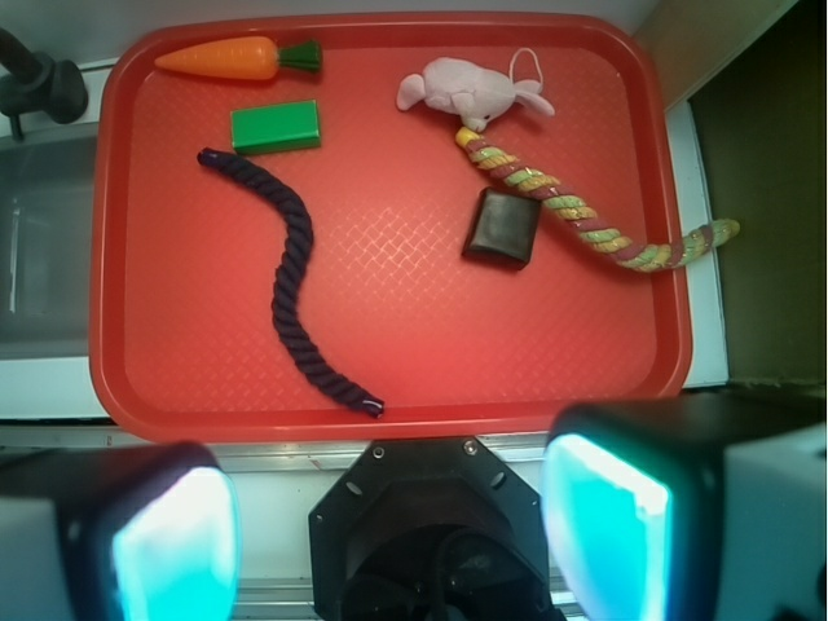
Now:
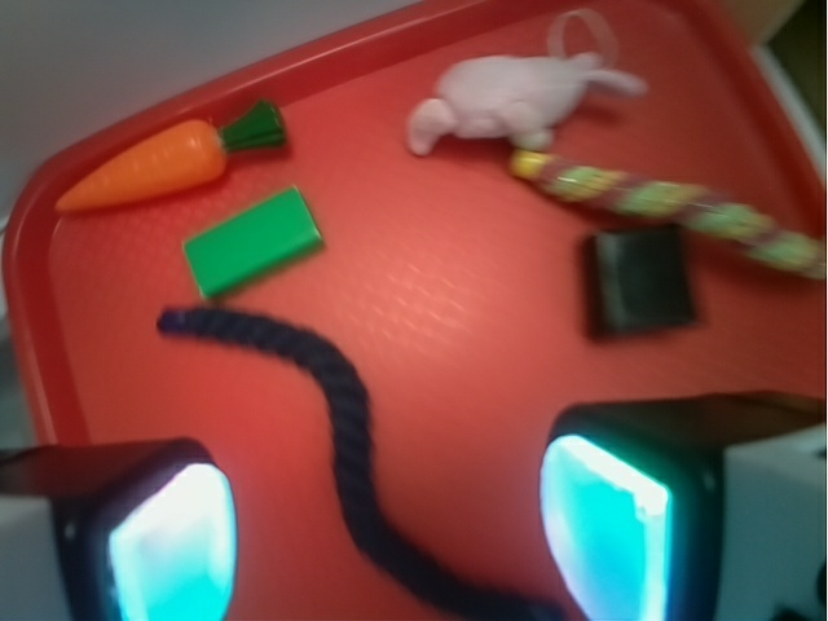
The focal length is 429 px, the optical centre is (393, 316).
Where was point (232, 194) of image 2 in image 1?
[273, 93]
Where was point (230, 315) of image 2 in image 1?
[246, 162]
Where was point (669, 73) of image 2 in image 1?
[588, 112]
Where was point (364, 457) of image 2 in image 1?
[296, 276]
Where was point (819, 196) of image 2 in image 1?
[661, 223]
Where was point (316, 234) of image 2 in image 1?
[316, 135]
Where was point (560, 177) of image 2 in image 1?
[480, 151]
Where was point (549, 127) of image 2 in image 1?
[482, 116]
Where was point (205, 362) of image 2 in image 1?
[218, 190]
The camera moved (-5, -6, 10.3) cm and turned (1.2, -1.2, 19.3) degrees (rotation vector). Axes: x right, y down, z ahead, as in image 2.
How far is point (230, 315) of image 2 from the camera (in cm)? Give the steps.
In image 1: (246, 162)
Lens distortion: small
Without the rotation = (246, 162) rotated by (-1.2, 1.2, -19.3) degrees = (216, 228)
Disparity in y = 228 - 315 = -87 px
Pixels from centre = 228 - 316 = -88 px
Depth = (focal length × move down - pixels from centre × move ahead) / disparity = (429 × (-6) - (-88) × 10.3) / (-87) = (-2574 - (-906.4)) / (-87) = -1667.6 / (-87) = 19.2 cm
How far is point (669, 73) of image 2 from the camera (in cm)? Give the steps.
In image 1: (588, 112)
Lens distortion: too large to triangulate
Depth ≈ 21.1 cm
